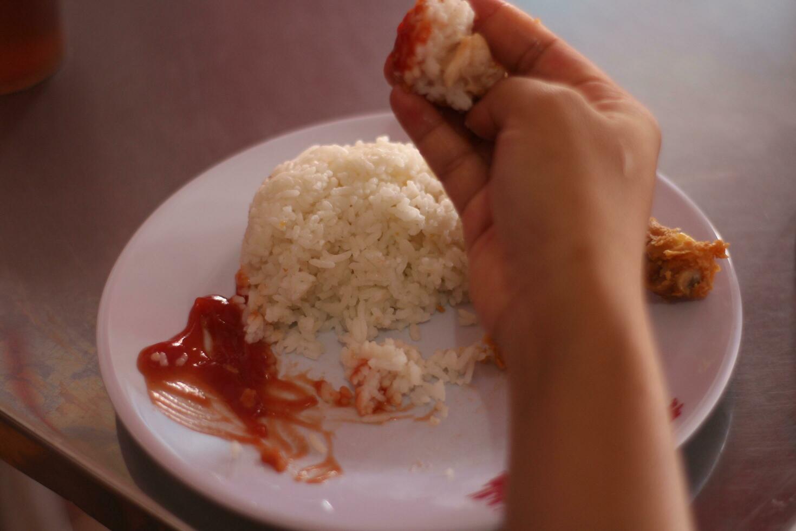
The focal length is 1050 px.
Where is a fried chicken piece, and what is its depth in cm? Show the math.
Position in the image: (680, 263)
Edges: (646, 246), (712, 278)
Size in the image = √((712 − 646)² + (278 − 246)²) = 73 px
Actual size ≈ 2.8 cm
Distance from the camera = focal length × actual size / size in the image = 1050 × 2.8 / 73 = 40.3 cm
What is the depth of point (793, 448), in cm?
37.3
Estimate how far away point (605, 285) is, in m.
0.296
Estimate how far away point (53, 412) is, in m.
0.395
